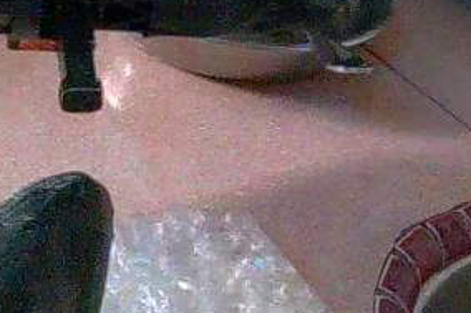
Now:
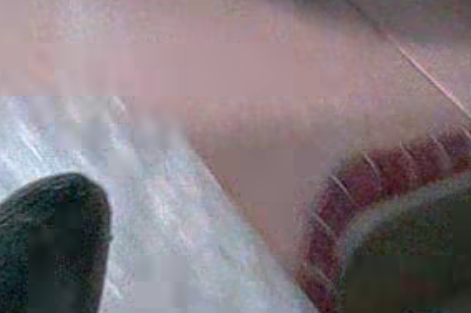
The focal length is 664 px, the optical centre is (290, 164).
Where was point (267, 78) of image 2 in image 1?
[321, 155]
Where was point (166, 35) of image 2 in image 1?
[221, 126]
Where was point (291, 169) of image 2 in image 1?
[355, 245]
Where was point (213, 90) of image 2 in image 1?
[271, 174]
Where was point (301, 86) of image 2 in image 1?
[353, 159]
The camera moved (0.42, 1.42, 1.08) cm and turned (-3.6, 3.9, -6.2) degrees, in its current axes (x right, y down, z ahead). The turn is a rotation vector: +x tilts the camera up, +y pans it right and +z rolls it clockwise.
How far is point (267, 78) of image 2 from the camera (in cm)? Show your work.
Same point in image 1: (321, 155)
Lens distortion: small
With the camera's turn undone = (321, 155) rotated by (3.6, -3.9, 6.2) degrees = (279, 114)
Disparity in y = 114 − 78 = 36 px
Pixels from centre = 114 − 164 = -50 px
Depth = (focal length × move down − pixels from centre × move ahead) / disparity = (664 × 1.42 − (-50) × 1.08) / 36 = (942.88 − (-54)) / 36 = 996.88 / 36 = 27.7 cm
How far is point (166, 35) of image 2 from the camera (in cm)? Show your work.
Same point in image 1: (221, 126)
Lens distortion: small
With the camera's turn undone = (221, 126) rotated by (3.6, -3.9, 6.2) degrees = (181, 74)
Disparity in y = 74 − 35 = 39 px
Pixels from centre = 74 − 164 = -90 px
Depth = (focal length × move down − pixels from centre × move ahead) / disparity = (664 × 1.42 − (-90) × 1.08) / 39 = (942.88 − (-97.2)) / 39 = 1040.08 / 39 = 26.7 cm
